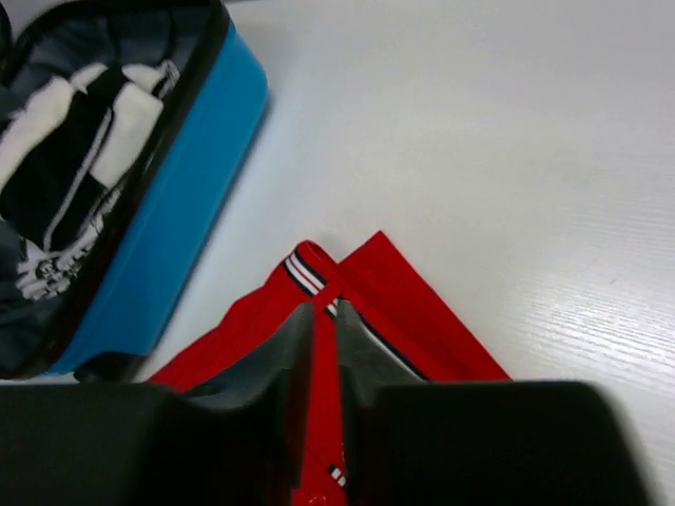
depth of the spot at pixel (x=391, y=55):
43.3 cm.
estimated depth of the spot at pixel (x=89, y=23):
55.2 cm.
the spot at pixel (x=638, y=114) / the spot at pixel (x=390, y=341) distance:
25.1 cm.
camera-nearest of the spot at pixel (x=21, y=73) and the spot at pixel (x=638, y=114):
The spot at pixel (x=638, y=114).
d(the spot at pixel (x=470, y=307), the spot at pixel (x=89, y=23)):
60.7 cm.
which farther the spot at pixel (x=402, y=28) or the spot at pixel (x=470, y=307):
The spot at pixel (x=402, y=28).
measured depth of the spot at pixel (x=390, y=341):
29.3 cm.
distance the spot at pixel (x=391, y=55) to the spot at pixel (x=21, y=73):
52.2 cm.
